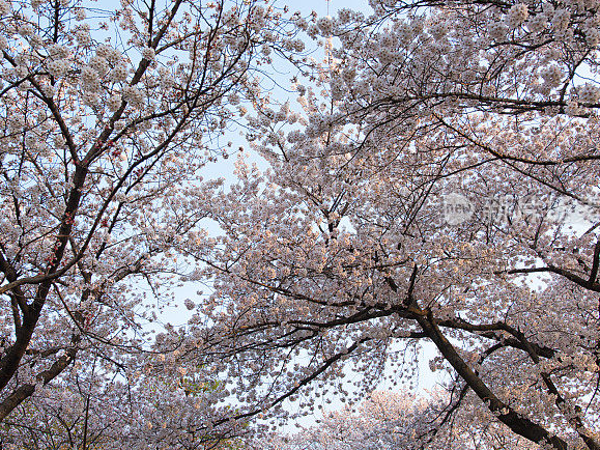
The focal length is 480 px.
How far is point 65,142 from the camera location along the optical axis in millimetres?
5693

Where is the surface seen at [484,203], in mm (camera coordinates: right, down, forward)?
(3105, -370, 8456)

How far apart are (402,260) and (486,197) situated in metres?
2.35

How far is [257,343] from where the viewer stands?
7.93 m

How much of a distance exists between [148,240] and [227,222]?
6.99ft

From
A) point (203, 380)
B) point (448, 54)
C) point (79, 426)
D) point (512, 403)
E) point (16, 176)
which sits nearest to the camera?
point (448, 54)

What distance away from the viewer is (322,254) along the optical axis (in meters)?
7.44

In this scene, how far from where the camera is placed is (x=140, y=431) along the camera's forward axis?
911 centimetres

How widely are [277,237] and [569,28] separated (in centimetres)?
548

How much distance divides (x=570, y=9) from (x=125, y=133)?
167 inches

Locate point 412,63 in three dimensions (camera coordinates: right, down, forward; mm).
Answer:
(1109, -1599, 4826)

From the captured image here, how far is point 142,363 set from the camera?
833cm

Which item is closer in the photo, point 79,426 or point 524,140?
point 524,140

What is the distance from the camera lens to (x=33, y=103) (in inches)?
265

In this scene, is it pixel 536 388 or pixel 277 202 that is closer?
pixel 536 388

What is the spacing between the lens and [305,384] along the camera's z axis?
8.54 metres

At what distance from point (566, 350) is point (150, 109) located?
703 cm

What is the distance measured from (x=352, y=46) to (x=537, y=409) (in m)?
5.86

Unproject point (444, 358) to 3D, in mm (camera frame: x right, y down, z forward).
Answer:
(2503, 2328, 8789)

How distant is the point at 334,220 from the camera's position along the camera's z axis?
8.78m

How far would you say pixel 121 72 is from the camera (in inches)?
166

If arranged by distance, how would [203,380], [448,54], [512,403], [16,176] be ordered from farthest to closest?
[203,380]
[512,403]
[16,176]
[448,54]
